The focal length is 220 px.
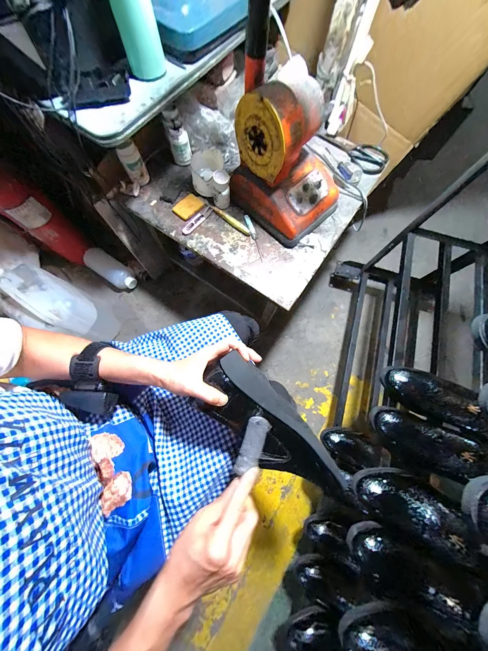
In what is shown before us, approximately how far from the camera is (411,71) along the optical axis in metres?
0.527

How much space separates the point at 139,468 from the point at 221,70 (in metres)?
0.828

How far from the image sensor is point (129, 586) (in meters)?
0.303

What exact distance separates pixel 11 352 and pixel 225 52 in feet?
2.258

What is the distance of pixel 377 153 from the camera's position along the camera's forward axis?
638 millimetres

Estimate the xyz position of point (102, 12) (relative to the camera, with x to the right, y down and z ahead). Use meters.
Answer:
(-0.227, -0.500, 0.345)

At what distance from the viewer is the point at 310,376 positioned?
0.847 meters

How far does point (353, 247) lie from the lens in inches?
40.47

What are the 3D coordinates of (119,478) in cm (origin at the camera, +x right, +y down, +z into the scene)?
(-17.3, 21.1, 29.9)

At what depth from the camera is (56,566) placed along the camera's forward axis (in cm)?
17.3

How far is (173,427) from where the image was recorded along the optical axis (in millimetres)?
385

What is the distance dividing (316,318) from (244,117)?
0.687 m

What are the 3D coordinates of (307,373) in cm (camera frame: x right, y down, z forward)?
(24.9, 19.0, 84.9)

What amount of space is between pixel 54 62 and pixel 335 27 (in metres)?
0.567

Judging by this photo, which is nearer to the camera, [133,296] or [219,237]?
[219,237]

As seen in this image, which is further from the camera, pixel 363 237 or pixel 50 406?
pixel 363 237

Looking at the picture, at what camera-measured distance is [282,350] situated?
86.7 cm

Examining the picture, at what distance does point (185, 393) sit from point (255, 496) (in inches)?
27.26

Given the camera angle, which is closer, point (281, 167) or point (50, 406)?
point (50, 406)

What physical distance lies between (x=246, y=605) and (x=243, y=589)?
0.034 metres

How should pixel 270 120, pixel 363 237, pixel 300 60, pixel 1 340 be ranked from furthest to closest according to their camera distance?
1. pixel 363 237
2. pixel 300 60
3. pixel 270 120
4. pixel 1 340

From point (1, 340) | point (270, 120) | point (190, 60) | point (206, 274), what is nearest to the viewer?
point (1, 340)

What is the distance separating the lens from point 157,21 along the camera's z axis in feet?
1.261
